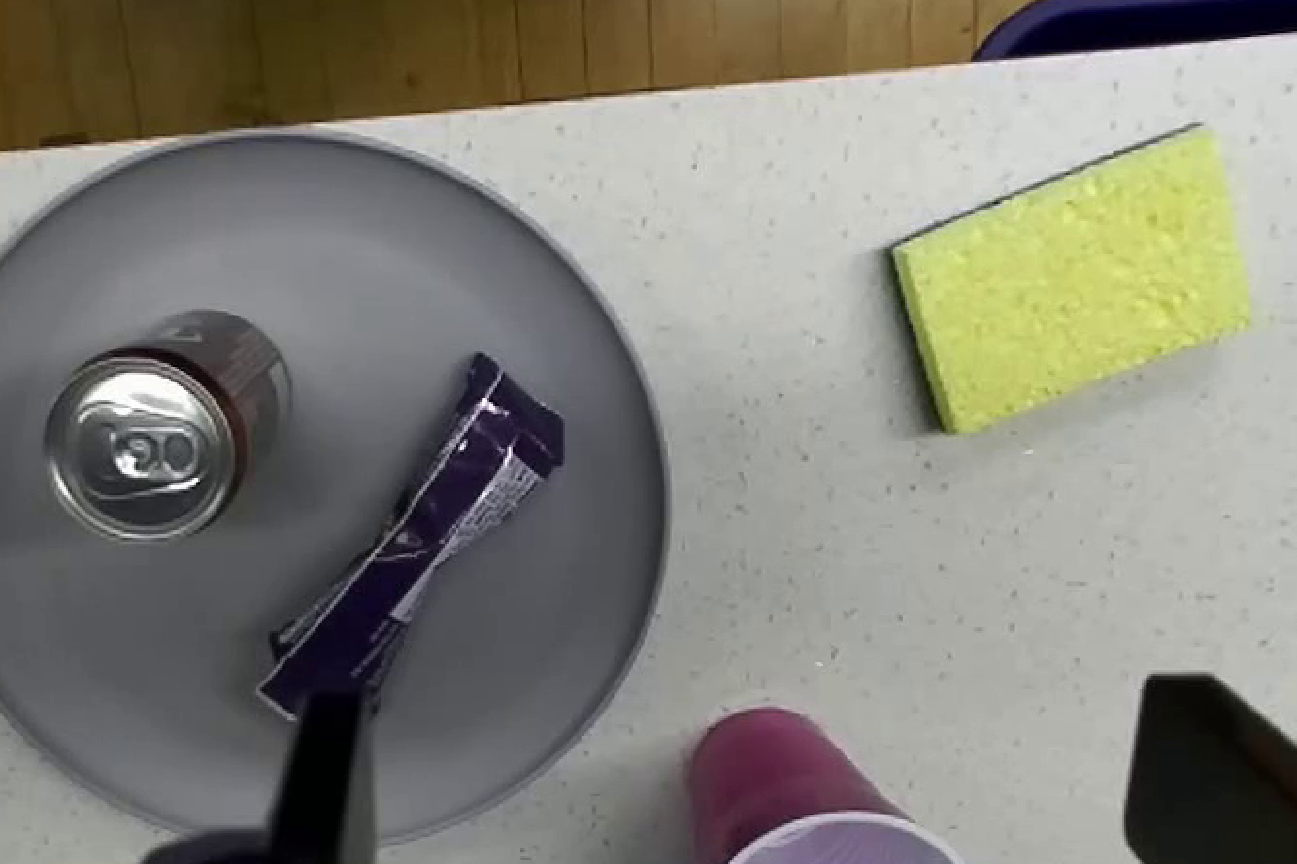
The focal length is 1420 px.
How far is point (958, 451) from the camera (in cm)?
51.2
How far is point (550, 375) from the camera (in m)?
0.496
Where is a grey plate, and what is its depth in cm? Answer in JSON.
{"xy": [313, 233], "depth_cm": 48.0}
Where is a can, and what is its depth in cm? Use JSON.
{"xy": [175, 404], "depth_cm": 39.5}
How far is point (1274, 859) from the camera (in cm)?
13.1
